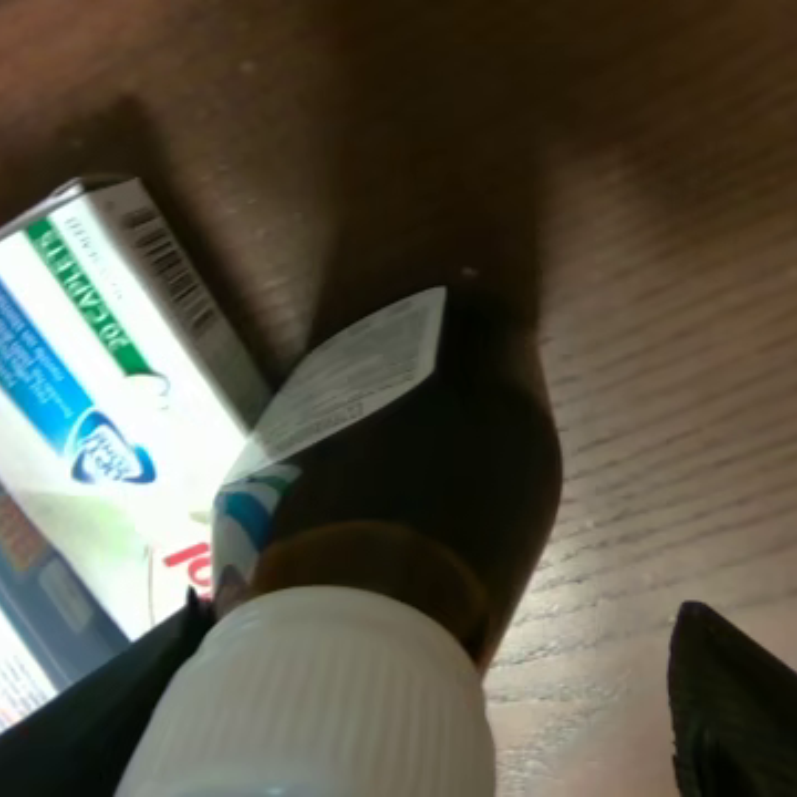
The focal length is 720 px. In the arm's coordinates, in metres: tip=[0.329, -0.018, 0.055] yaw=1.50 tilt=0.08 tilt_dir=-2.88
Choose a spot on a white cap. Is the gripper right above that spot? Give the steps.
White cap: at (324, 698)
Where the gripper would land: (456, 446)
Error right in the picture ≈ -0.009 m
Error up in the picture ≈ 0.023 m (measured in the arm's xy plane; from this camera angle, the point appears below the landing spot)
Picture right, in the arm's axes = (cos(yaw), sin(yaw)) = (cos(1.50), sin(1.50)) = (0.071, 0.997)
Picture up, in the arm's axes = (-sin(yaw), cos(yaw)) = (-0.997, 0.071)
Move = error right × picture right + error up × picture up = -0.009 × (0.071, 0.997) + 0.023 × (-0.997, 0.071) = (-0.024, -0.007) m
Goal = tip + move = (0.329, -0.018) + (-0.024, -0.007) = (0.305, -0.025) m
Distance to move = √((-0.024)² + (-0.007)²) = 0.025 m
Lined up (within 0.02 m)? 0.025 ≥ 0.02, so no
